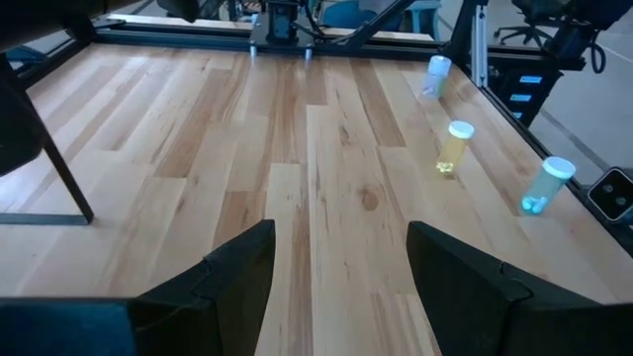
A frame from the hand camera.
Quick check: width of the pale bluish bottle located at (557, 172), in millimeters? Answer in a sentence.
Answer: The pale bluish bottle located at (557, 172) is approximately 25 mm in width.
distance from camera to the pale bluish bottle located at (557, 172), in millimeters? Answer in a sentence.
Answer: The distance from the camera to the pale bluish bottle located at (557, 172) is 311 mm.
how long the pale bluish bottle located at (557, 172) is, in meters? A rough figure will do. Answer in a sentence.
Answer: At full length, the pale bluish bottle located at (557, 172) measures close to 0.07 m.
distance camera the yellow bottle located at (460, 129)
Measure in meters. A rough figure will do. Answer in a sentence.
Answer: The depth of the yellow bottle located at (460, 129) is 0.36 m.
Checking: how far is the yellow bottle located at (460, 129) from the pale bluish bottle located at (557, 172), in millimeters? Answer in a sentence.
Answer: A string stretched from the yellow bottle located at (460, 129) to the pale bluish bottle located at (557, 172) would measure 101 mm.
